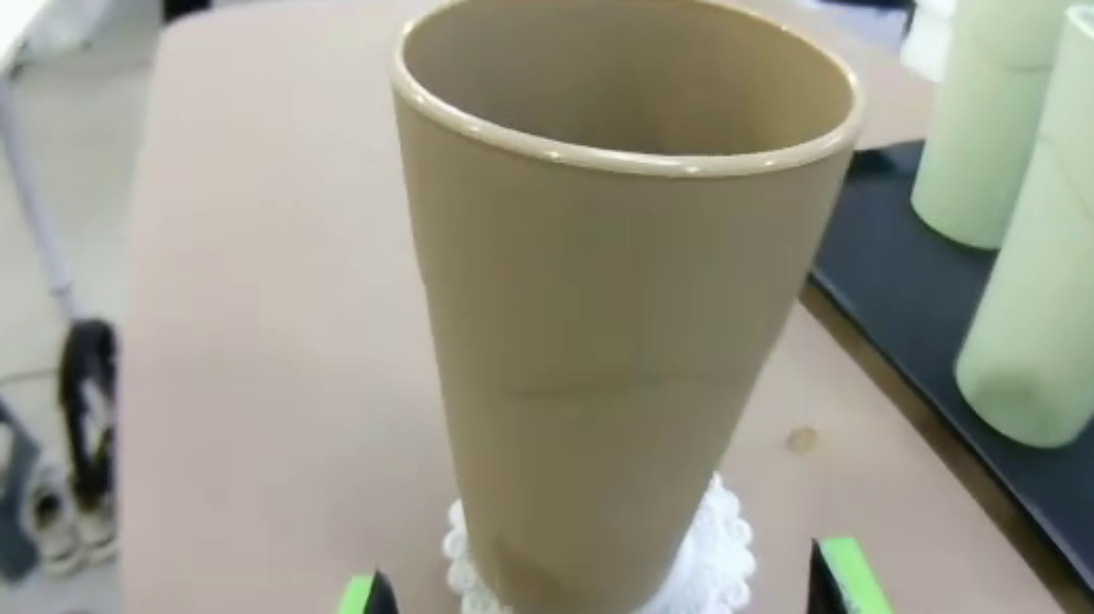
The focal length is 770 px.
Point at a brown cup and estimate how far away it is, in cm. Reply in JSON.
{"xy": [616, 288], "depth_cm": 11.3}
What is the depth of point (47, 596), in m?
0.99
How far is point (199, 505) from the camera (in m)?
0.23
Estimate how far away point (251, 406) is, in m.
0.27
